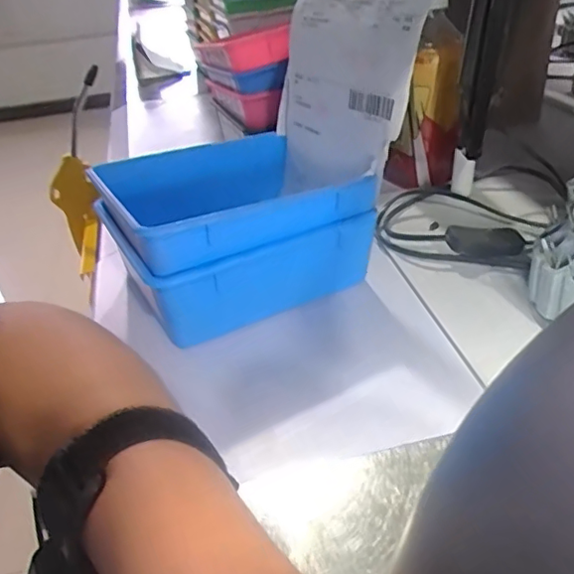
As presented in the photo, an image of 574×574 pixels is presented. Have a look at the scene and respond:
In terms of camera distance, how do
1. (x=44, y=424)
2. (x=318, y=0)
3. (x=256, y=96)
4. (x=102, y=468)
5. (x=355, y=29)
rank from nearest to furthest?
(x=102, y=468) < (x=44, y=424) < (x=355, y=29) < (x=318, y=0) < (x=256, y=96)

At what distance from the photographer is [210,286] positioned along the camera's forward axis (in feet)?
1.229

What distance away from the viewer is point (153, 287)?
356 mm

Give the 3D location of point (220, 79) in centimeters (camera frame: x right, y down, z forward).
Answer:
(-7.3, -22.9, 63.4)

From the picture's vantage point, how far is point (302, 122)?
1.593 ft

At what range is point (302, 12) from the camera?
457mm

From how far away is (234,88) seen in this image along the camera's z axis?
1.946 ft

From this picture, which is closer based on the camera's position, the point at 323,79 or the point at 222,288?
the point at 222,288

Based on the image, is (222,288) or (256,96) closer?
(222,288)

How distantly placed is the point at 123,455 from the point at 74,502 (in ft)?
0.071

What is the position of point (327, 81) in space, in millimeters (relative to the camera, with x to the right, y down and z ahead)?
(31, -160, 446)

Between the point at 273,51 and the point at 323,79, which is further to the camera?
the point at 273,51

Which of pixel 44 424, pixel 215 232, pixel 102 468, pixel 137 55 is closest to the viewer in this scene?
pixel 102 468

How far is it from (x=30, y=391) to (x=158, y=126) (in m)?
0.845

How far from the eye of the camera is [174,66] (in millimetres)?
1262

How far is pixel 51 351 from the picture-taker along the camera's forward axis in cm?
27.5

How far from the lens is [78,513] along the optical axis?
0.640 ft

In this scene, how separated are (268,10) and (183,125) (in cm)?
32.4

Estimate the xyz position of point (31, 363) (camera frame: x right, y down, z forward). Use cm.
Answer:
(-12.0, 3.6, 26.8)

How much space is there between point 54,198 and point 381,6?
53.6cm

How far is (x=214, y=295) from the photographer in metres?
0.384

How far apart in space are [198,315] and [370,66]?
209mm

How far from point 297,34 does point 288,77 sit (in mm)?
36
